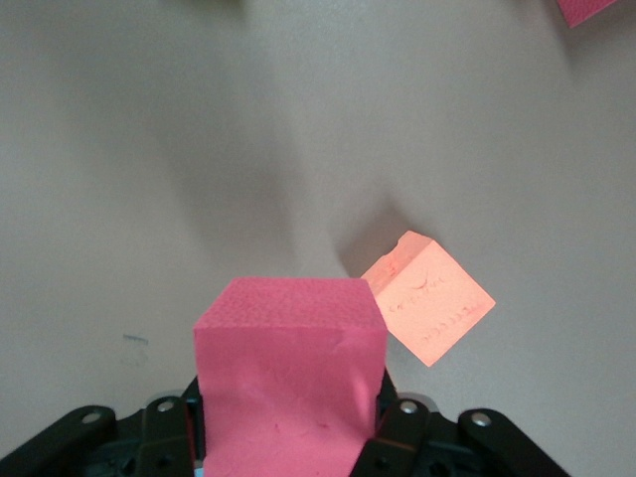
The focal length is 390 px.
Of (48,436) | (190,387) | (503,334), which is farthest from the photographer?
(503,334)

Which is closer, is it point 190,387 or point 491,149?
point 190,387

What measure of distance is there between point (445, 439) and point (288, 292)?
7.3 cm

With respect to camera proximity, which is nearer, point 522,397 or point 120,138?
point 120,138

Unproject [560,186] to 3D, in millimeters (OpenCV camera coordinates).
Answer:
(184, -43, 293)

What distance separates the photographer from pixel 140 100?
27.5 centimetres

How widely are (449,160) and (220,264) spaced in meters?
0.190

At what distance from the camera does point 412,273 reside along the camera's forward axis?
23.8cm

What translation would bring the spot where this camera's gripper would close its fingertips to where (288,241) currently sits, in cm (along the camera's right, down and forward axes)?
(-1.4, -6.3, 12.9)

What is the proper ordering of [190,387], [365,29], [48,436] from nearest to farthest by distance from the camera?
[48,436] → [190,387] → [365,29]

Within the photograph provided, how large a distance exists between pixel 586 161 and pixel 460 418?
26.9 centimetres

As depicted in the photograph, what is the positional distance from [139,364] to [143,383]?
1.6 centimetres

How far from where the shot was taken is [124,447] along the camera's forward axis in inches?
4.09

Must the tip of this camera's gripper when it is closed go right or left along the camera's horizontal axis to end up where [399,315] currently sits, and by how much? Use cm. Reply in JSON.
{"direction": "right", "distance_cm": 6.0}

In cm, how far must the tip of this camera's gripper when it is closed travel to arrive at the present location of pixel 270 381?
5.0

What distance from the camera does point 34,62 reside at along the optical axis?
0.269m

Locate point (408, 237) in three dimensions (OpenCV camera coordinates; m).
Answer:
(0.064, -0.004, 0.281)

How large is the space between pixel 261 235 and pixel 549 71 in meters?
0.244

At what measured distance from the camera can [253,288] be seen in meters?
0.156

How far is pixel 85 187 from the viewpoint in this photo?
11.12 inches

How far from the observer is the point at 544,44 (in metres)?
0.277

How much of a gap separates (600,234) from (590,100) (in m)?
0.102

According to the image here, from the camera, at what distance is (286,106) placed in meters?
0.278

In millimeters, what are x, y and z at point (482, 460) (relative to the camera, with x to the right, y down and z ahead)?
(40, 54, 95)

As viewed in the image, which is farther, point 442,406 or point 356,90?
point 442,406

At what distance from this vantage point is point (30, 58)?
0.882ft

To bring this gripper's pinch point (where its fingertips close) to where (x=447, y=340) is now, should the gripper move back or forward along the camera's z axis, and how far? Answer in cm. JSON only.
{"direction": "forward", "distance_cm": 8.0}
